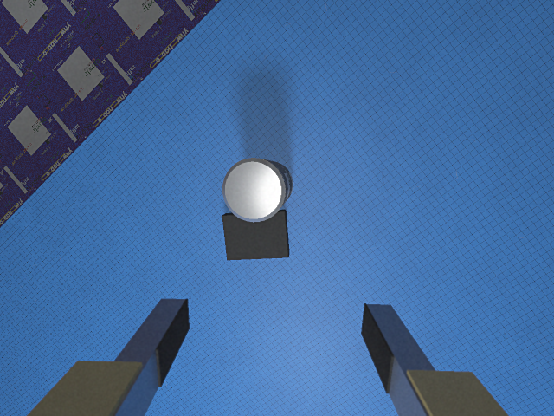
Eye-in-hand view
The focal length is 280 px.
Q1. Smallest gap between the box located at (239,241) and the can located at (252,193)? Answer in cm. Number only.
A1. 0.5

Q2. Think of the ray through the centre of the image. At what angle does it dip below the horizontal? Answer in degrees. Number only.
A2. 79

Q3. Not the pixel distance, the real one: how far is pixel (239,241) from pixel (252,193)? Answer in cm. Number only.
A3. 13.4

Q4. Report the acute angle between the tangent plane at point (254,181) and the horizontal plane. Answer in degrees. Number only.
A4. 0

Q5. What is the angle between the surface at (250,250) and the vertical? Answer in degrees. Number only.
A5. 90

